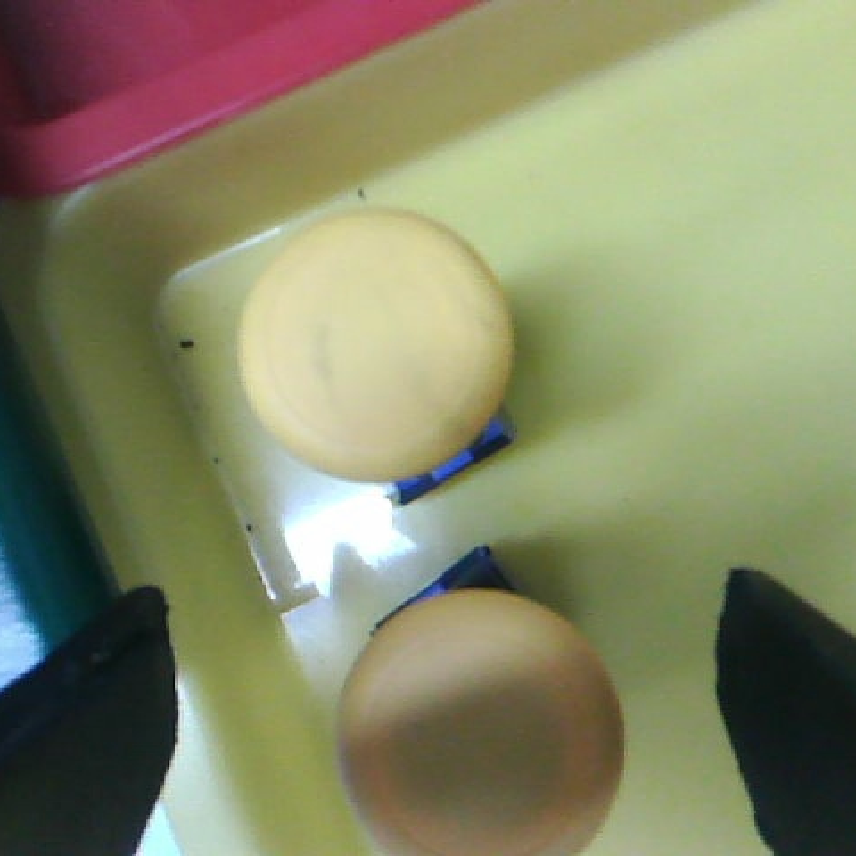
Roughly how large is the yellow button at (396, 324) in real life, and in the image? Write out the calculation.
Real size ≈ 3.7 cm
Edge pixels: (280, 441), (472, 249)
Size in the image = √((472 − 280)² + (441 − 249)²) = 272 px
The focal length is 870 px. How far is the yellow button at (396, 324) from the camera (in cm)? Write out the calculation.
Depth = focal length × real size ÷ size in the image = 870 × 3.7 ÷ 272 = 11.8 cm
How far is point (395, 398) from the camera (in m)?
0.116
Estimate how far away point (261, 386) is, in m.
0.119
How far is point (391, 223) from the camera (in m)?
0.119
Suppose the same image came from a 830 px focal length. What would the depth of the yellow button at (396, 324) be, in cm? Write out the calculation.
Depth = focal length × real size ÷ size in the image = 830 × 3.7 ÷ 272 = 11.3 cm
